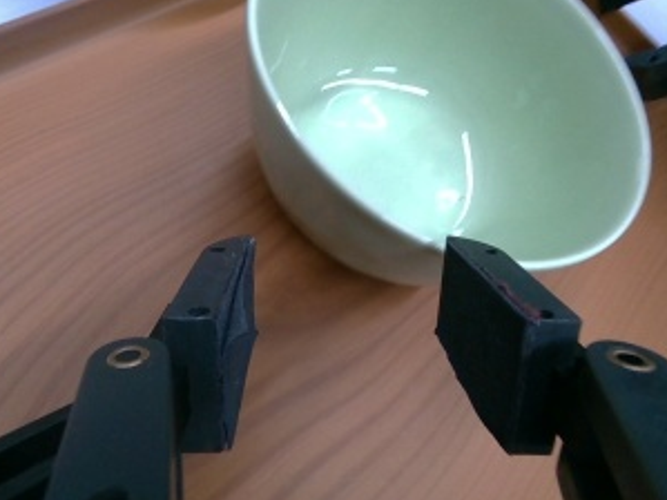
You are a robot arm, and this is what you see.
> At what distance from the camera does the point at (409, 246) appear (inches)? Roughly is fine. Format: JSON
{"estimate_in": 4}
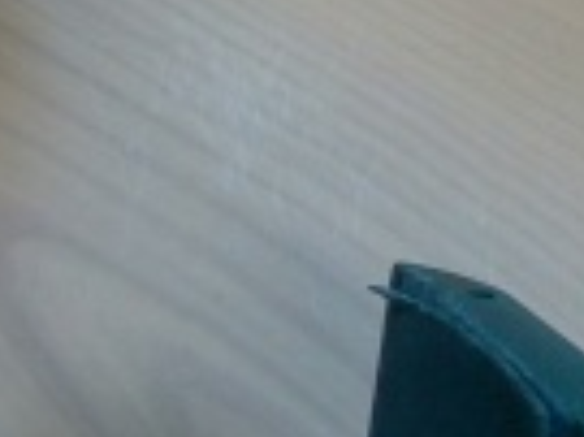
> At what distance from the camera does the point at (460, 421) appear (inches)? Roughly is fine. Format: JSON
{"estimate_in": 4}
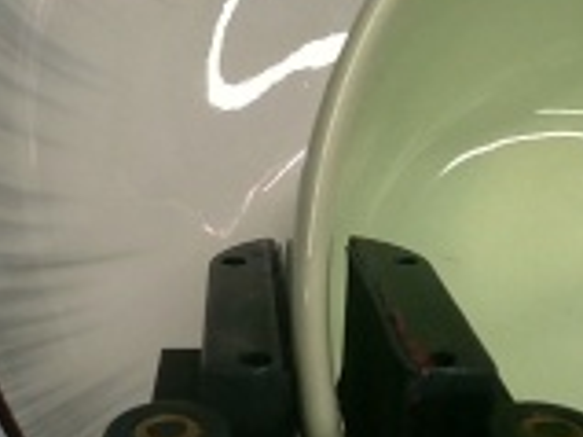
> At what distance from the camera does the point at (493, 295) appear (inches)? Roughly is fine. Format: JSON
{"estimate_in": 6}
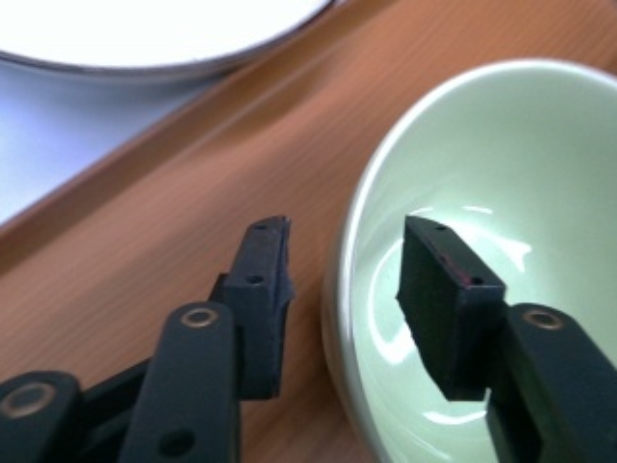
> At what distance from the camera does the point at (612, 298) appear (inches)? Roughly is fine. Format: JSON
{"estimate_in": 6}
